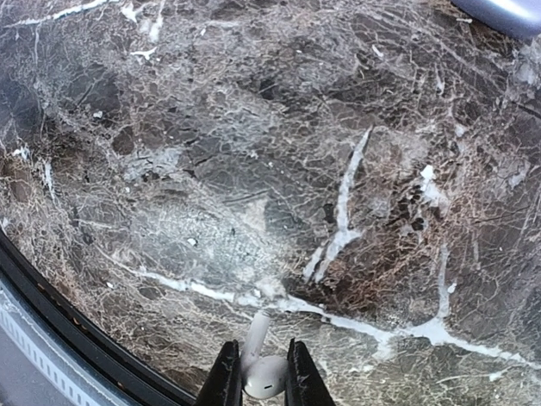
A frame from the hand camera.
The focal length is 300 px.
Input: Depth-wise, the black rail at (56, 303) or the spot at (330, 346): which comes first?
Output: The spot at (330, 346) is in front.
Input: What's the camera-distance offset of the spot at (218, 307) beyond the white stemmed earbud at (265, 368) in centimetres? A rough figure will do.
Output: 7 cm, approximately.
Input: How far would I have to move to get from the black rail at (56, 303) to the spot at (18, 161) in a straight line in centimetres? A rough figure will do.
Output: Looks like 12 cm.
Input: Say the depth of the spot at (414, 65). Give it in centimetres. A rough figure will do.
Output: 11 cm or so.
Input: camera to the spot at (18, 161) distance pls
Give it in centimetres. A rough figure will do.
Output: The depth is 18 cm.
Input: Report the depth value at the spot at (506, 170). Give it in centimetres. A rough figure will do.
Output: Roughly 10 cm from the viewpoint.
